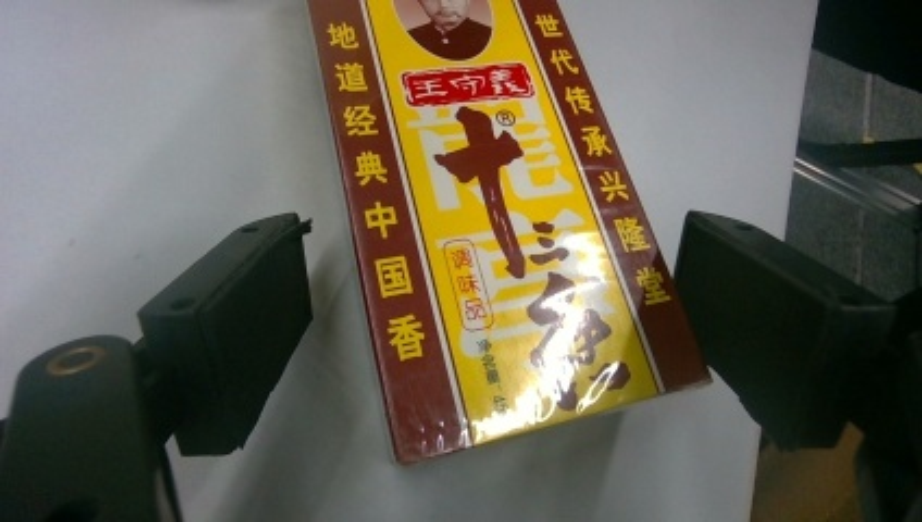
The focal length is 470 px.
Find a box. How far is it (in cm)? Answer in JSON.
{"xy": [529, 325], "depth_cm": 8.4}
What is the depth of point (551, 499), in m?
0.095
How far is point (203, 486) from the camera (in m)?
0.086
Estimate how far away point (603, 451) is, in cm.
10.1
